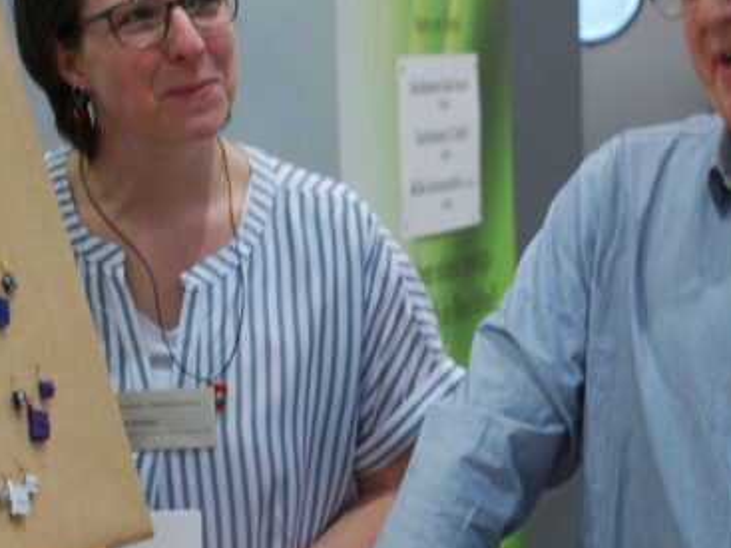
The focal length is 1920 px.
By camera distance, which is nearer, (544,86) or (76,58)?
(76,58)

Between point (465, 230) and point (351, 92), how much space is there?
587mm

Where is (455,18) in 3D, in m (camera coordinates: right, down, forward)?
(0.18, -0.51, 3.81)

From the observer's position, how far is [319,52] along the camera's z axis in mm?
4160

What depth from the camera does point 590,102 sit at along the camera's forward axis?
6.55 meters

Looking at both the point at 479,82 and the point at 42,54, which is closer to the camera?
the point at 42,54

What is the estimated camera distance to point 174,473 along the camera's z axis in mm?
2280

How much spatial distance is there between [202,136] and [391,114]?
4.11 feet

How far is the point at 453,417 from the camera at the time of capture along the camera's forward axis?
206cm

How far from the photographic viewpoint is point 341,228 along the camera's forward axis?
2.41 meters

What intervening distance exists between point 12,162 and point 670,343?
0.72 m

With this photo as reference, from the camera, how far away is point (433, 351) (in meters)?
2.46

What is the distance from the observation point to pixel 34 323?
186 centimetres

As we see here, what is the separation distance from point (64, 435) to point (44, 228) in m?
0.20

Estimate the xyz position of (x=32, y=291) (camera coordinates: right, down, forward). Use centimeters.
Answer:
(-32, 2, 186)

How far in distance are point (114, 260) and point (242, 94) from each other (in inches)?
70.2

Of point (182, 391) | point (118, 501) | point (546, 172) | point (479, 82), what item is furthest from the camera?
point (546, 172)

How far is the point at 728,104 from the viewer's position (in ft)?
6.81

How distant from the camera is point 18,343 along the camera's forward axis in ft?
6.02

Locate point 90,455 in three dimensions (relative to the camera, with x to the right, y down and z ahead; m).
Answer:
(-0.26, 0.17, 1.87)

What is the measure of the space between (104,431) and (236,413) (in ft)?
1.37

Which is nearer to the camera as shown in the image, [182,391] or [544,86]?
[182,391]

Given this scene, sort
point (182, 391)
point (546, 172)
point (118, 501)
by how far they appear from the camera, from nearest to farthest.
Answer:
point (118, 501) → point (182, 391) → point (546, 172)
